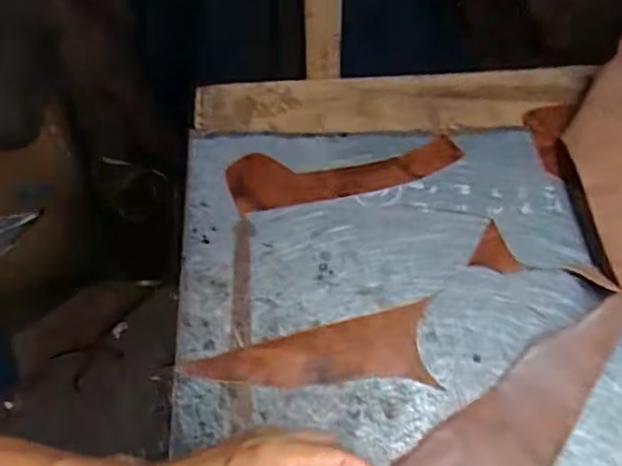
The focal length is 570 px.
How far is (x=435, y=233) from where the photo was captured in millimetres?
533

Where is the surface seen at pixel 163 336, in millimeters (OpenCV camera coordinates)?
(-372, 261, 1430)

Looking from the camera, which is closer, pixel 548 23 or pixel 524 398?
pixel 524 398

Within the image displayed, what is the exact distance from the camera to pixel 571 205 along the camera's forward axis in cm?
54.5

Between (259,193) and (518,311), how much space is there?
0.26 m

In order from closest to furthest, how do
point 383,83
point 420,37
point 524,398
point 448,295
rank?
point 524,398 → point 448,295 → point 383,83 → point 420,37

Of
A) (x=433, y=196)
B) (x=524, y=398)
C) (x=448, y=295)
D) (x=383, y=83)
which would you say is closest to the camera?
(x=524, y=398)

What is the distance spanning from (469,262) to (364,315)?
110mm

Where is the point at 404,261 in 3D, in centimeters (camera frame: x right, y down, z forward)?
(8.5, 2.6, 51.6)

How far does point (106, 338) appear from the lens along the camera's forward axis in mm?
1407

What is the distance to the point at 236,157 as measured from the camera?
569 mm

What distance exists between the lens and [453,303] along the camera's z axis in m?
0.49

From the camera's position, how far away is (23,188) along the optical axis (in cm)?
128.5

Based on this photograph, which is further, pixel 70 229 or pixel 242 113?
pixel 70 229

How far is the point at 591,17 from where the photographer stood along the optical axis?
1.46 metres

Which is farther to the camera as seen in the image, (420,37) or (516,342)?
(420,37)

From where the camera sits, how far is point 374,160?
57.0 cm

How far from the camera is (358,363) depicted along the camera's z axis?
1.531 ft

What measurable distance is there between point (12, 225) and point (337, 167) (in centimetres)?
99.1

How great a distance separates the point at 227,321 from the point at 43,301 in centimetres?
107.7

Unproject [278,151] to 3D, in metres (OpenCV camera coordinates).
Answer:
(-0.033, -0.081, 0.567)

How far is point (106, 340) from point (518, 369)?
1.17 meters

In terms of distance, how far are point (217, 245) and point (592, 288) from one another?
0.34 meters
